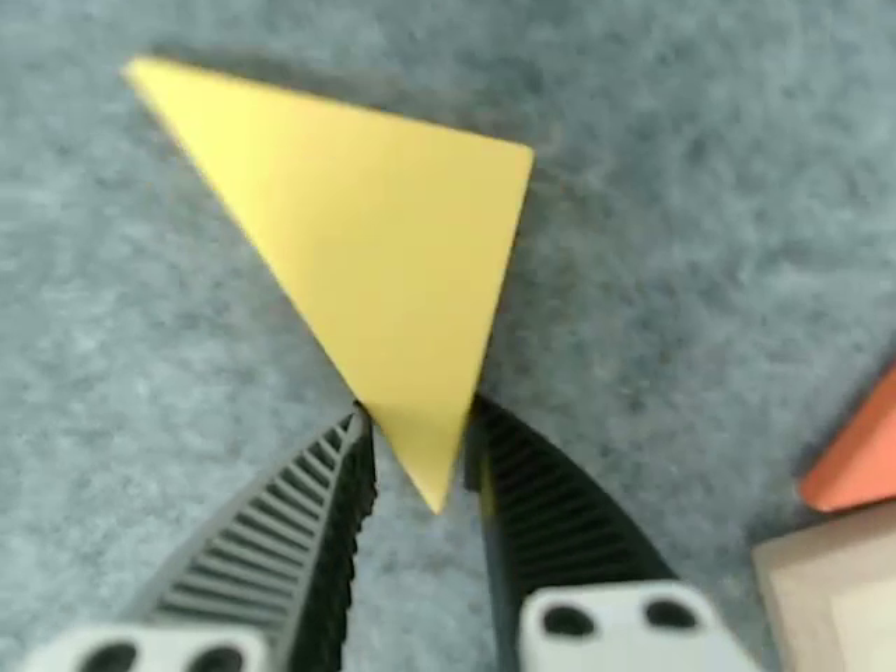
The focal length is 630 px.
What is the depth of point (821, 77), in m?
0.12
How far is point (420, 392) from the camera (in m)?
0.13
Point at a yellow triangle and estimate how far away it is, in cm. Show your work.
Position in the image: (378, 216)
Edge pixels: (283, 287), (494, 138)
Size in pixels = sqrt((494 - 283)^2 + (287 - 138)^2) = 258 px
Actual size: about 4.8 cm
Depth = focal length * actual size / size in pixels = 630 * 4.8 / 258 = 11.7 cm
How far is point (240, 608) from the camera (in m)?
0.08
